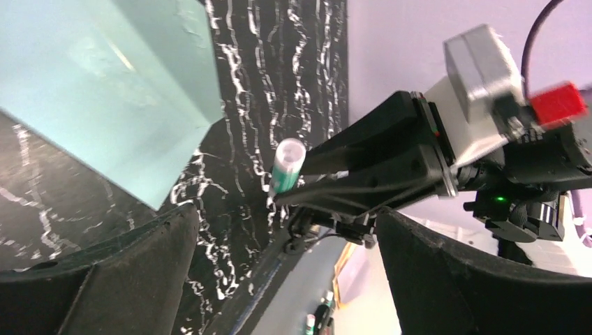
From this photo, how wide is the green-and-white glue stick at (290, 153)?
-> 0.7 in
